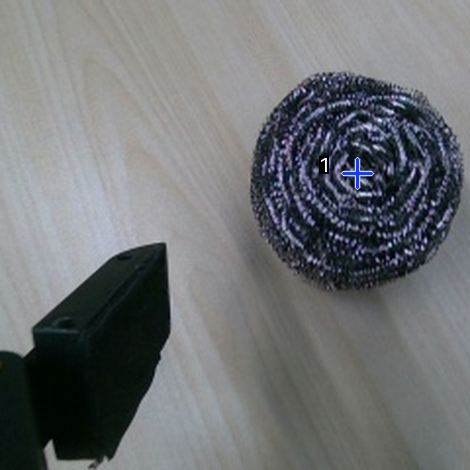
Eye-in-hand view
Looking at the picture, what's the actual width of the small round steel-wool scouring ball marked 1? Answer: 2.2 inches
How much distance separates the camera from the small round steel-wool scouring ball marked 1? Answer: 4.4 inches
